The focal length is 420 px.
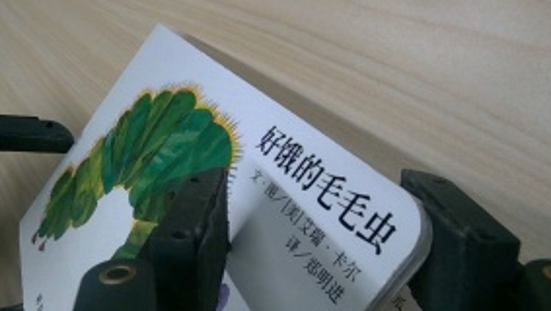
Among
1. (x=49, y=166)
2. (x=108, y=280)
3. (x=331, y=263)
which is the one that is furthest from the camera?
(x=49, y=166)

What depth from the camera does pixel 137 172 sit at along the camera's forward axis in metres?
0.170

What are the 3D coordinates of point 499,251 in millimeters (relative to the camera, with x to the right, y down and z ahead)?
(37, 16, 68)

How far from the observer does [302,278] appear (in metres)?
0.089

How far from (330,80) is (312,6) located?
0.039 m

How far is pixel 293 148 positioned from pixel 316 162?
0.040 feet

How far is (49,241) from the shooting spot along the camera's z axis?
7.48 inches

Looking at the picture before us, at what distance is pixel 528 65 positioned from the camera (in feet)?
0.434

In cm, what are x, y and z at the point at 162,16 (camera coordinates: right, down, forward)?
(-6.3, -7.8, 24.0)

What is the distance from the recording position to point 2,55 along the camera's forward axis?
33.8cm

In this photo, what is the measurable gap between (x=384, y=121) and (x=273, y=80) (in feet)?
0.181

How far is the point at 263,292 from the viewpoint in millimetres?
93

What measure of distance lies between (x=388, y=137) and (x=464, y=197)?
6.6 centimetres

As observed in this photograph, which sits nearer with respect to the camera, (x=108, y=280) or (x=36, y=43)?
(x=108, y=280)

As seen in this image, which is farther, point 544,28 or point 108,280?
point 544,28

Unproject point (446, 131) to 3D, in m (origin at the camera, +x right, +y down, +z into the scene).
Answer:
(0.056, -0.008, 0.139)

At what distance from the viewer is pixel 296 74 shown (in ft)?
0.584

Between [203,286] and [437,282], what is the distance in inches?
1.71

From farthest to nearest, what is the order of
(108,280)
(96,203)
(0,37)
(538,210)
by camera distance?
(0,37) → (96,203) → (538,210) → (108,280)

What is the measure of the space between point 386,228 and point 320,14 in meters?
0.124

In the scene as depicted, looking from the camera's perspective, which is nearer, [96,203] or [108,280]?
[108,280]

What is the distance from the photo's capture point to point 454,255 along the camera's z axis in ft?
0.239

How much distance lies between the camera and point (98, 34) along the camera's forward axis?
0.891ft
